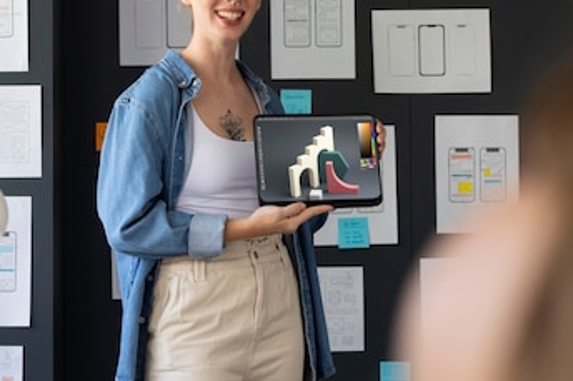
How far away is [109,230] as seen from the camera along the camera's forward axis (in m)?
3.46

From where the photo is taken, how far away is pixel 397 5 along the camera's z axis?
4.89 metres

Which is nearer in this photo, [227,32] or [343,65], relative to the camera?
[227,32]

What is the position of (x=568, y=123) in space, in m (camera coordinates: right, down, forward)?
(0.09, -0.02, 0.44)

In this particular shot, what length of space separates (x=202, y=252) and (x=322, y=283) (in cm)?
153

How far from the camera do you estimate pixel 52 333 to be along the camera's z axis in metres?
4.52

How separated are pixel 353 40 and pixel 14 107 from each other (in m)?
1.21

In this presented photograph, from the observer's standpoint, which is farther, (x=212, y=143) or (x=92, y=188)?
(x=92, y=188)

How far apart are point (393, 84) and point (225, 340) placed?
1739mm

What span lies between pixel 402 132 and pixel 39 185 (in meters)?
1.29

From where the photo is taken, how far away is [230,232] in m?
3.36

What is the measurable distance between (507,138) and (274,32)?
3.02 feet

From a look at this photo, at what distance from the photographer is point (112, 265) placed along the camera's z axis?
4848mm

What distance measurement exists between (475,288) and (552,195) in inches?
1.6

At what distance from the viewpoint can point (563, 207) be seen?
1.41 ft

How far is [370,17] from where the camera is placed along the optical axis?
4879 millimetres

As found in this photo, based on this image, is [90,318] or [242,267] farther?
[90,318]

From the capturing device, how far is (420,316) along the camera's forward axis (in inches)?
18.5

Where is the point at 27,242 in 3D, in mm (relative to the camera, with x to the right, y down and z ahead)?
(-854, 170, 4541)

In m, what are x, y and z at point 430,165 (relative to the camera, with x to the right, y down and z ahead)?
(0.52, -0.09, 4.89)

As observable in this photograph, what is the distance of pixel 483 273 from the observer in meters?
0.45
